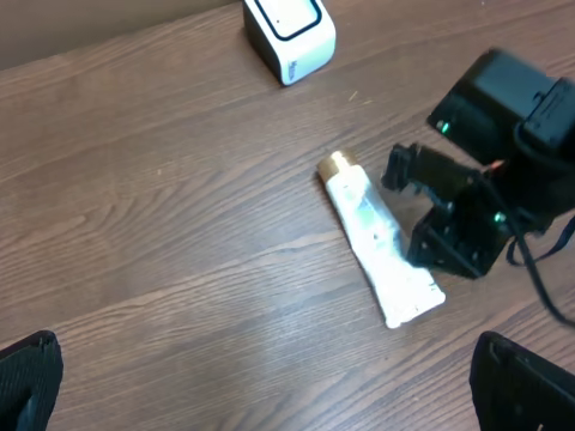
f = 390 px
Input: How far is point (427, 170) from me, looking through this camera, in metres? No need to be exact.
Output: roughly 0.37 metres
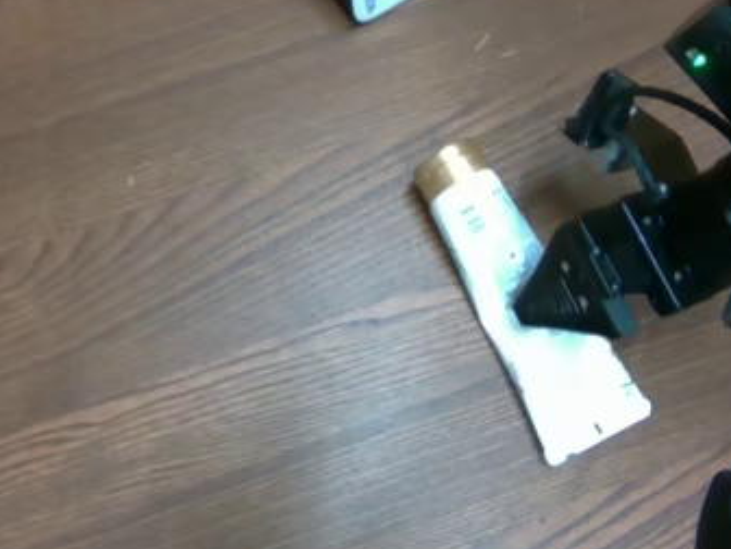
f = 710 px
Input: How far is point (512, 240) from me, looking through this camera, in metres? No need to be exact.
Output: roughly 0.47 metres
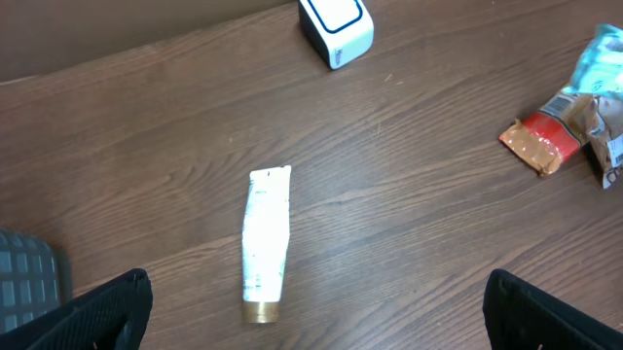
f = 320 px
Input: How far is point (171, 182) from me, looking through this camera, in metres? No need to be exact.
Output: roughly 0.50 metres
